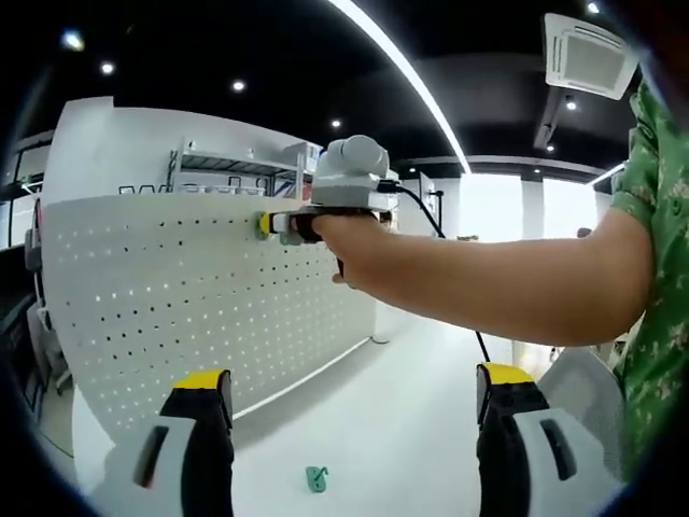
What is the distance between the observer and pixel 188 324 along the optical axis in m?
0.244

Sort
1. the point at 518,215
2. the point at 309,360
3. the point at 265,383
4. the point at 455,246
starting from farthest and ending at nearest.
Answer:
the point at 518,215, the point at 309,360, the point at 265,383, the point at 455,246

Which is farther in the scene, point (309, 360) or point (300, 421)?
point (309, 360)

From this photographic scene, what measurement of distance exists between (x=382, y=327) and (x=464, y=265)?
62.3 centimetres

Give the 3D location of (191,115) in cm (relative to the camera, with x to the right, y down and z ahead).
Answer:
(-190.1, -177.7, 177.7)

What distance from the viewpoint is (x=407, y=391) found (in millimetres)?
408

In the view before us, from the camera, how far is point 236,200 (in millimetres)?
288

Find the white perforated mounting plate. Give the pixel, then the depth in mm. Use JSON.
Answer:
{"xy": [162, 312], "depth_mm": 211}

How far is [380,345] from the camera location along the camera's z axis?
2.018ft

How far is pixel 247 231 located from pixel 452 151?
5.190 metres

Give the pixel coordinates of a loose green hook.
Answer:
(315, 478)

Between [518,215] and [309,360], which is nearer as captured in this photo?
[309,360]

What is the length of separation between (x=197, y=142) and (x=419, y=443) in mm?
3084

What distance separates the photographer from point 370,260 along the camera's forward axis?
187 mm

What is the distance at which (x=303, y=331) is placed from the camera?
42.9 centimetres

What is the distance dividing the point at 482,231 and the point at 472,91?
3565mm

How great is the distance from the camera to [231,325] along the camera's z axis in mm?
302

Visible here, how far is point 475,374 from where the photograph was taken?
0.436 m

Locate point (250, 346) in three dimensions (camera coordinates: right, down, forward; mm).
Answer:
(-163, 134, 331)

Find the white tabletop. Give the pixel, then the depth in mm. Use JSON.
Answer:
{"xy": [409, 399], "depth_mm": 383}
